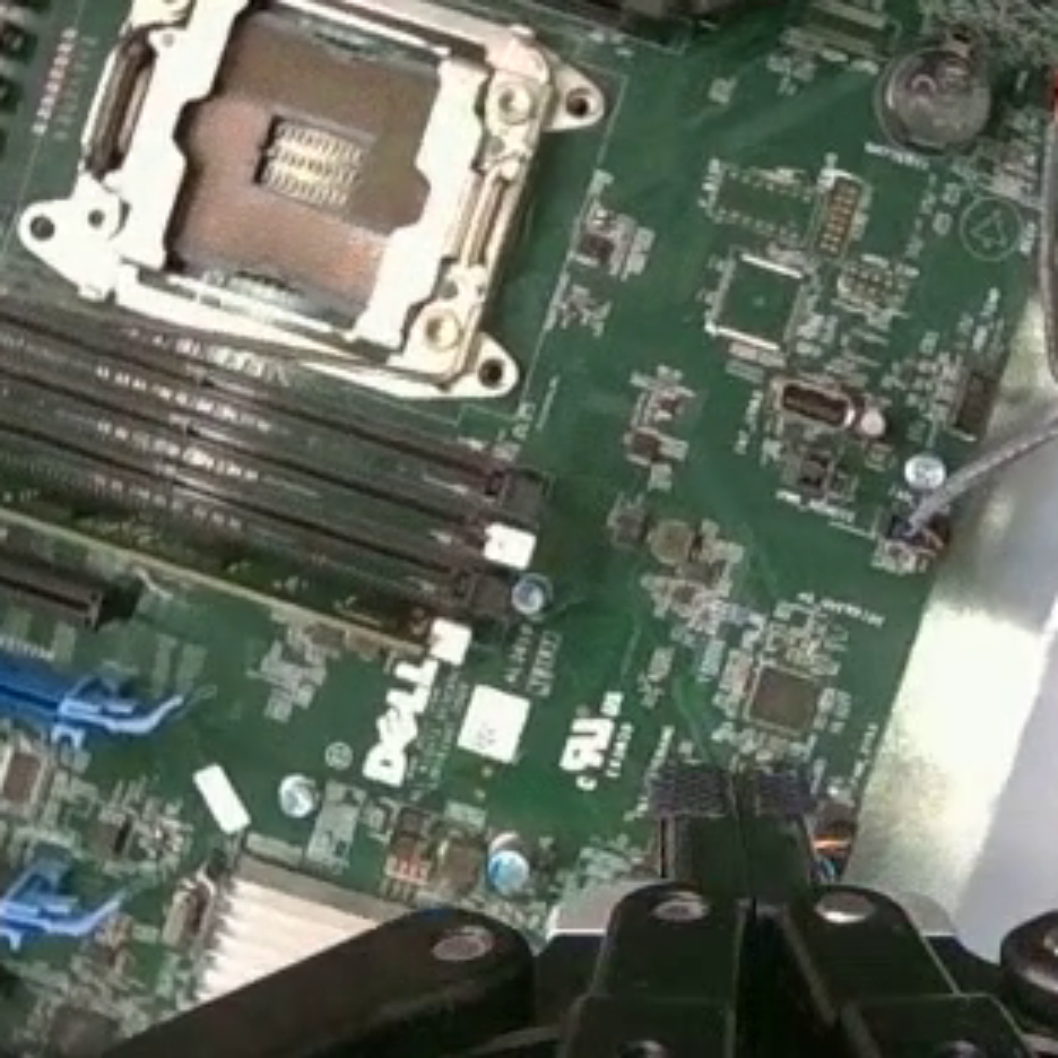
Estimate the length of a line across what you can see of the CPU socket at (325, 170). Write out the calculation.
Real size ≈ 8.6 cm
Edge pixels: (97, 99), (511, 229)
Size in the image = √((511 − 97)² + (229 − 99)²) = 434 px
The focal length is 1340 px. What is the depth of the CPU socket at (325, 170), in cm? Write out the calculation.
Distance from the camera = focal length × real size / size in the image = 1340 × 8.6 / 434 = 26.6 cm
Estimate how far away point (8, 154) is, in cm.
26.5
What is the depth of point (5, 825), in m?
0.269
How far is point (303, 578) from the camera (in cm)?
26.5
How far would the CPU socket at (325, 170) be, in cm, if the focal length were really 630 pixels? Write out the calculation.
Distance from the camera = focal length × real size / size in the image = 630 × 8.6 / 434 = 12.5 cm
